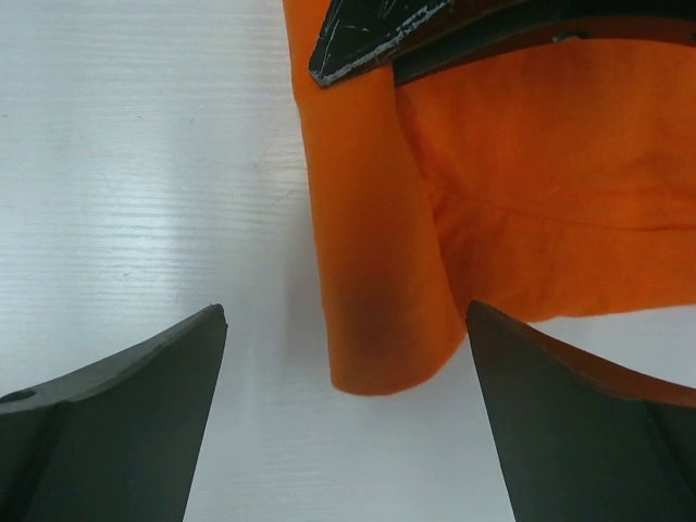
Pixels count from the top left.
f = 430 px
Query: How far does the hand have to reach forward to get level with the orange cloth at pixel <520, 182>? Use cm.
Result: 8cm
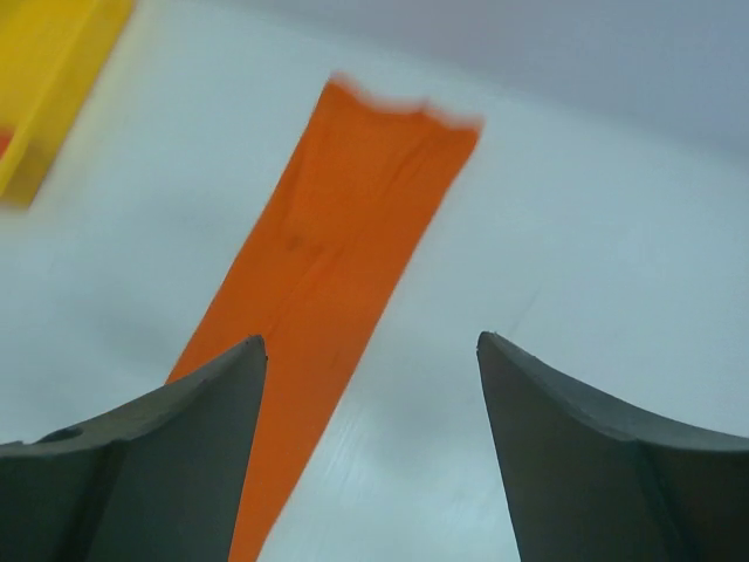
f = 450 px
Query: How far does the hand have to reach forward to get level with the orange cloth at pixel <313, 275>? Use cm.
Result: 25cm
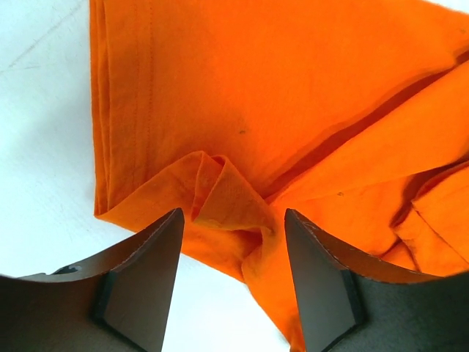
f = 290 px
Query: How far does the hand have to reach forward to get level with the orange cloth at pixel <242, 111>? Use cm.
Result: 5cm
